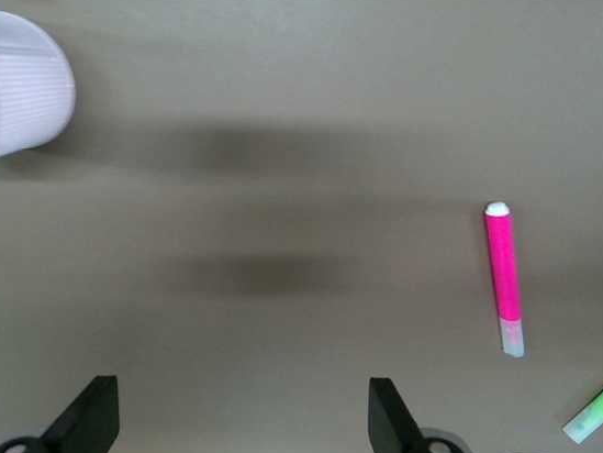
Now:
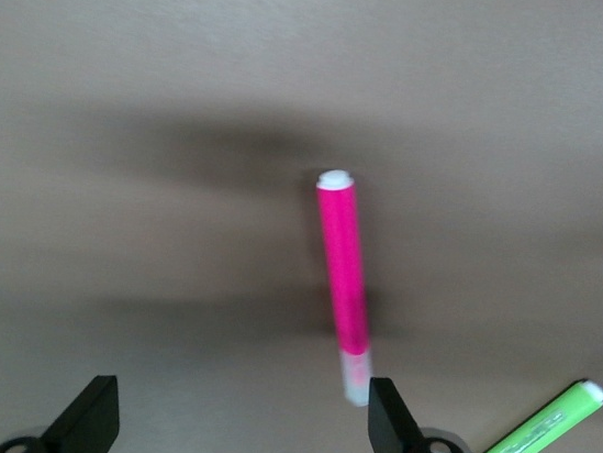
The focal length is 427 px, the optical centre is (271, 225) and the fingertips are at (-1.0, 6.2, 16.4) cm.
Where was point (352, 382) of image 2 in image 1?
[510, 340]
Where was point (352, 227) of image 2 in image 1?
[510, 238]
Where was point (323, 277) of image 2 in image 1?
[488, 274]
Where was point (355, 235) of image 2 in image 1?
[511, 244]
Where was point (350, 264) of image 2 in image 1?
[510, 262]
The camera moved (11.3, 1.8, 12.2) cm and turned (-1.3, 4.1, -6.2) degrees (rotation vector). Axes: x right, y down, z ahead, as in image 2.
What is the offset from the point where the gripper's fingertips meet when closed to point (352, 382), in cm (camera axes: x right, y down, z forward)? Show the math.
In image 1: (510, 340)
Lens distortion: small
With the camera's turn undone = (510, 340) rotated by (1.3, -4.1, 6.2) degrees = (458, 348)
Disparity in x = 458 - 352 = 106 px
Pixels from centre = 458 - 271 = 187 px
Depth = (focal length * move right - pixels from centre * move ahead) / disparity = (427 * 11.3 - 187 * 12.2) / 106 = (4825.1 - 2281.4) / 106 = 2543.7 / 106 = 24.0 cm
Right of the camera = (x - centre x) * depth / focal length = (352 - 271) * 24.0 / 427 = 4.6 cm
Down from the camera = (y - centre y) * depth / focal length = (382 - 225) * 24.0 / 427 = 8.8 cm
Offset = (right, down, depth) - fingertips = (4.6, 8.8, 24.0) - (-1.0, 6.2, 16.4) = (5.6, 2.6, 7.6) cm
If I closed now, would that point be between the fingertips? no
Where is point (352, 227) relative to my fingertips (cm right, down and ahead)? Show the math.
In image 1: (510, 238)
Lens distortion: small
With the camera's turn undone = (510, 238) rotated by (1.3, -4.1, 6.2) degrees = (469, 251)
Disparity in x = 469 - 352 = 117 px
Pixels from centre = 469 - 271 = 198 px
Depth = (focal length * move right - pixels from centre * move ahead) / disparity = (427 * 11.3 - 198 * 12.2) / 117 = (4825.1 - 2415.6) / 117 = 2409.5 / 117 = 20.6 cm
Right of the camera = (x - centre x) * depth / focal length = (352 - 271) * 20.6 / 427 = 3.9 cm
Down from the camera = (y - centre y) * depth / focal length = (227 - 225) * 20.6 / 427 = 0.1 cm
Offset = (right, down, depth) - fingertips = (3.9, 0.1, 20.6) - (-1.0, 6.2, 16.4) = (4.9, -6.1, 4.2) cm
If I closed now, would that point be between the fingertips? no
